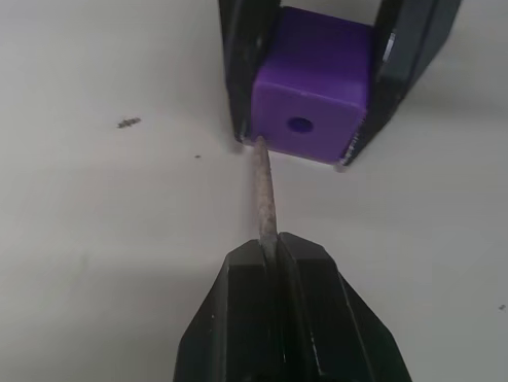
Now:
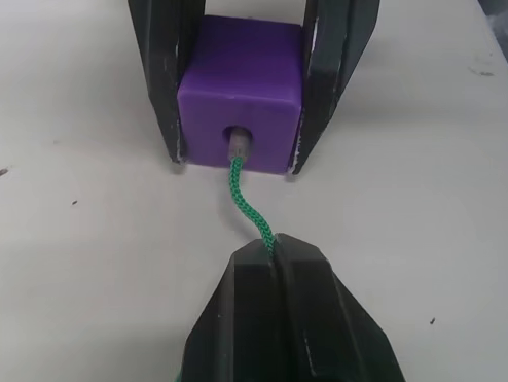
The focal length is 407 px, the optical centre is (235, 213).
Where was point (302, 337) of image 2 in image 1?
on the gripper
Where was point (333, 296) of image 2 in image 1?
on the gripper
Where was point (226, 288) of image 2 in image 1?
on the gripper
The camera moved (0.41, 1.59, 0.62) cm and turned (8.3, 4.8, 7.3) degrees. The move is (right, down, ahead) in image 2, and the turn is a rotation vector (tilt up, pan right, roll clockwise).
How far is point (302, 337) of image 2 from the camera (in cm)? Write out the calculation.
Same point in image 1: it moves with the camera, so can't triangulate
Depth ≈ 6.3 cm
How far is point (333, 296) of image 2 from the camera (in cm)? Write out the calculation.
Same point in image 1: it moves with the camera, so can't triangulate
Depth ≈ 6.9 cm
